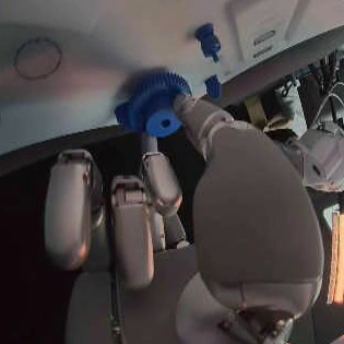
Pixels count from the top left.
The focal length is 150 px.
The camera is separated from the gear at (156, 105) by 0.12m.
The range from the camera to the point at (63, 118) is 0.11m.
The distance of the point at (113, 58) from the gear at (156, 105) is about 0.05m.
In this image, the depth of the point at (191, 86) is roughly 0.18m.
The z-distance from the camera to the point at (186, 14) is 0.07m.
